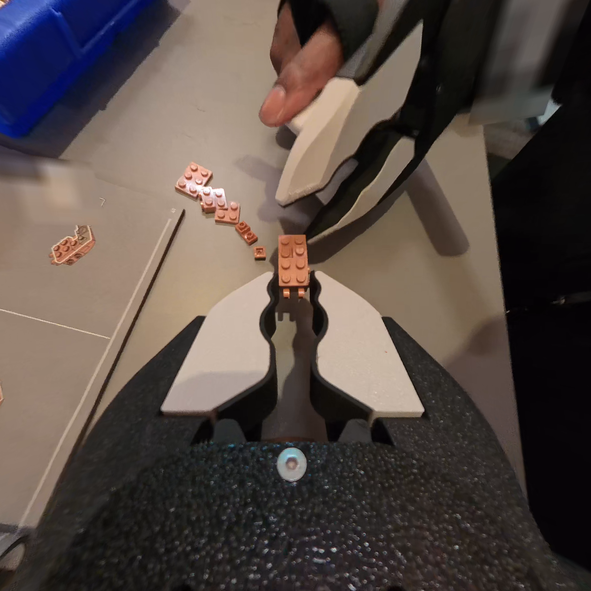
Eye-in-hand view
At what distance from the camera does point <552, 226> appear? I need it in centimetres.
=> 20 centimetres
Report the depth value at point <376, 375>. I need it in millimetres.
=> 72 millimetres
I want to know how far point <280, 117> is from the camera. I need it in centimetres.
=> 12 centimetres
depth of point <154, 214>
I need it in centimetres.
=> 16 centimetres
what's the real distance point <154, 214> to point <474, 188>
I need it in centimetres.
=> 28 centimetres
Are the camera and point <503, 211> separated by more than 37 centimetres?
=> no
